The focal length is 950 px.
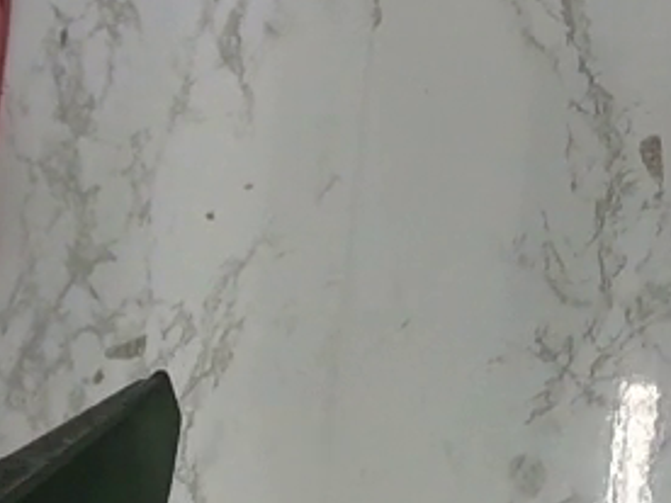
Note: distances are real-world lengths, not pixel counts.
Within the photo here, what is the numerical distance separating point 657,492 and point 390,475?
9.6 cm

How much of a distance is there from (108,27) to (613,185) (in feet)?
0.853

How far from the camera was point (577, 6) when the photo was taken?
0.300 metres

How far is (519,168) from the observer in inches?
12.11

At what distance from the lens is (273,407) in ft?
1.191

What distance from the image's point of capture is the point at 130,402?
0.453 ft

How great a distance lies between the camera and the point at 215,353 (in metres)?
0.385

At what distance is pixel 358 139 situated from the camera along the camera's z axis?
0.351m

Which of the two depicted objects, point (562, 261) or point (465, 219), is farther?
point (465, 219)

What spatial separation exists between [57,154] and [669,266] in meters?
0.299

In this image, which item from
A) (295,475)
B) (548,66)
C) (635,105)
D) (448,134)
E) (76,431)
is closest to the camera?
(76,431)

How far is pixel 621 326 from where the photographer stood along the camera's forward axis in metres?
0.280

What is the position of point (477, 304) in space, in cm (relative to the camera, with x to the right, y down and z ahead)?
(4.7, 1.8, 31.2)

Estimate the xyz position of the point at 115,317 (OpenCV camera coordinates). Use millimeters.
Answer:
(-93, 29, 424)

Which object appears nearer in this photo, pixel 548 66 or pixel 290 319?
pixel 548 66

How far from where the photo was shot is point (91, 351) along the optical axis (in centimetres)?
43.2

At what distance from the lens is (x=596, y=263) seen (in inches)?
11.29

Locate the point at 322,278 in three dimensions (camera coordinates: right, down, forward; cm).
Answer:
(-0.4, 1.0, 35.5)

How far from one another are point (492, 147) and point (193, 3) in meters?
0.165

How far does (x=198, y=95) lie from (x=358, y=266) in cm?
11.3

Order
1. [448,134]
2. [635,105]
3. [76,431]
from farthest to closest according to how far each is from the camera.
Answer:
[448,134], [635,105], [76,431]

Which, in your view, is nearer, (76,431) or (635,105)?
(76,431)

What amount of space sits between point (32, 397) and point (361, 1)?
0.239 metres
